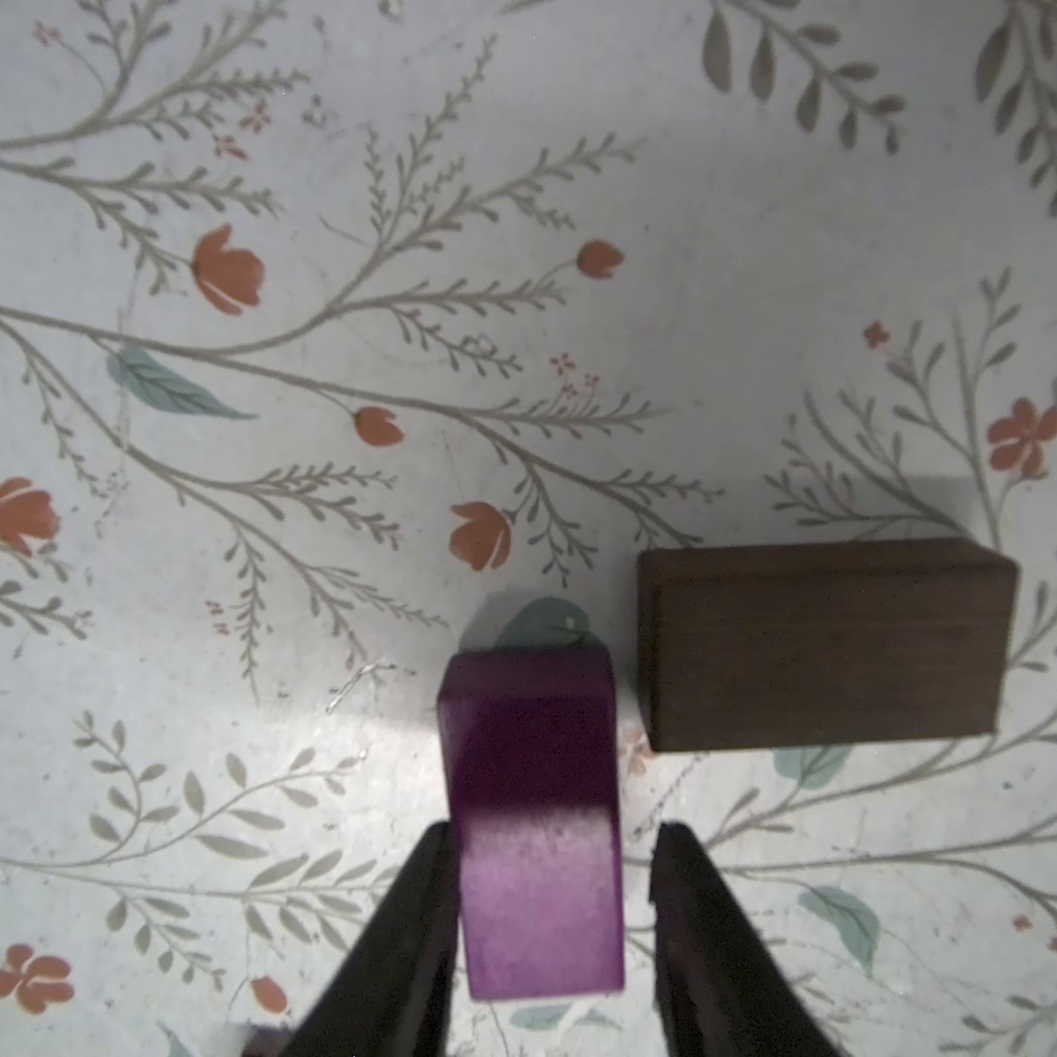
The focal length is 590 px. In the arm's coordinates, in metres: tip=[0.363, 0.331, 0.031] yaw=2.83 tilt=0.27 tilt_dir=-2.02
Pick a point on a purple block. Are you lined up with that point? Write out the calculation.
Purple block: pixel (521, 732)
Spot straight below the gripper: (568, 827)
Gap right in the image ≈ -0.008 m
Gap up in the image ≈ 0.017 m
Image right, in the arm's axes = (cos(yaw), sin(yaw)) = (cos(2.83), sin(2.83)) = (-0.952, 0.307)
Image up, in the arm's axes = (-sin(yaw), cos(yaw)) = (-0.307, -0.952)
Move = gap right · image right + gap up · image up = -0.008 · (-0.952, 0.307) + 0.017 · (-0.307, -0.952) = (0.002, -0.019) m
New position = tip + move = (0.363, 0.331) + (0.002, -0.019) = (0.365, 0.312) m
Length of the move = √(0.002² + (-0.019)²) = 0.019 m
Lined up (within 0.02 m)? 0.019 < 0.02, so yes
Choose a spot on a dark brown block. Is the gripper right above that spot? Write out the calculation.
Dark brown block: pixel (824, 642)
Spot straight below the gripper: (568, 827)
Gap right in the image ≈ 0.041 m
Gap up in the image ≈ 0.031 m
Image right, in the arm's axes = (cos(yaw), sin(yaw)) = (cos(2.83), sin(2.83)) = (-0.952, 0.307)
Image up, in the arm's axes = (-sin(yaw), cos(yaw)) = (-0.307, -0.952)
Move = gap right · image right + gap up · image up = 0.041 · (-0.952, 0.307) + 0.031 · (-0.307, -0.952) = (-0.049, -0.017) m
New position = tip + move = (0.363, 0.331) + (-0.049, -0.017) = (0.314, 0.314) m
Length of the move = √((-0.049)² + (-0.017)²) = 0.052 m
Lined up (within 0.02 m)? 0.052 ≥ 0.02, so no
